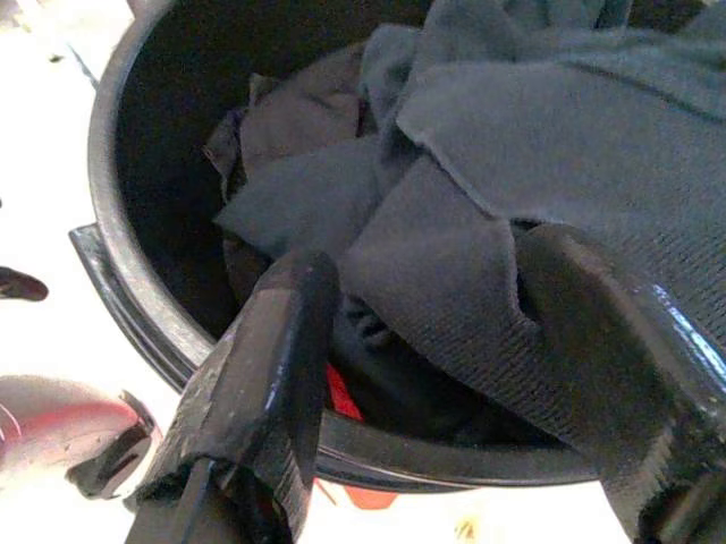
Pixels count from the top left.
### Range to the surface at column 449, row 75, in inches? Digits only.
6.8

### Could you check which is nearer to the camera, the surface at column 530, row 275 or the surface at column 604, row 95?
surface at column 530, row 275

### Between the surface at column 418, row 322 and the surface at column 112, row 396, which is at greater depth?
surface at column 112, row 396

### Is it the surface at column 292, row 375 or the surface at column 471, row 115 that's closer to the camera?
surface at column 292, row 375

### Distance between the surface at column 112, row 396 and the surface at column 530, row 275 please
Answer in inches. Digits only.
21.3

### need distance the surface at column 418, row 322 to the surface at column 292, row 375
Answer in inches. Digits only.
2.2

